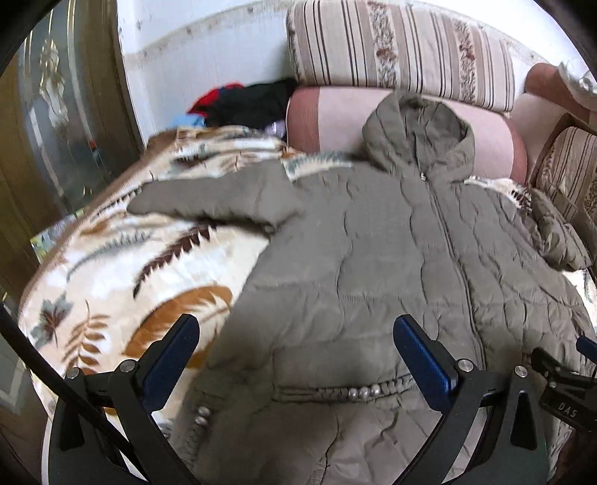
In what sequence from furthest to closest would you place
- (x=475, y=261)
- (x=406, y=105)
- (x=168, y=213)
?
(x=406, y=105) > (x=168, y=213) > (x=475, y=261)

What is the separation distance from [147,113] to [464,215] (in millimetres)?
1375

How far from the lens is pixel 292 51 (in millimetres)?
468

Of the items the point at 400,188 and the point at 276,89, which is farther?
the point at 276,89

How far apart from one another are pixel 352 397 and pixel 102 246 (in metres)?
0.494

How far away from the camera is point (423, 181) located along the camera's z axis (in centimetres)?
39.0

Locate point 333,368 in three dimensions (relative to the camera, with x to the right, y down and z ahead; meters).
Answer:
(0.029, 0.097, 0.167)

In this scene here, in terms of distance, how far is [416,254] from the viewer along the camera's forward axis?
258 millimetres

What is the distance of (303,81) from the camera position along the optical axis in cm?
53.7

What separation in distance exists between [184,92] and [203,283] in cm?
101.8

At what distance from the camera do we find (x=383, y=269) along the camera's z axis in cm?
24.1

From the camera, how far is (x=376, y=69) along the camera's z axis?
45.8 cm

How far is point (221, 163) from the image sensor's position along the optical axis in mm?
535

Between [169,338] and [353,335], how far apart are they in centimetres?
15.4

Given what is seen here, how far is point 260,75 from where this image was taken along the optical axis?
2.295ft

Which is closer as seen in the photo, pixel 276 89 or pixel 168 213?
pixel 168 213

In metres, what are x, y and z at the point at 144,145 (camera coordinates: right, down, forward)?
(-0.805, -0.547, 0.927)

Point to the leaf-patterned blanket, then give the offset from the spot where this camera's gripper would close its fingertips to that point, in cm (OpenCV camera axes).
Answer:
(112, 269), offset (-31.2, -0.1, 16.4)
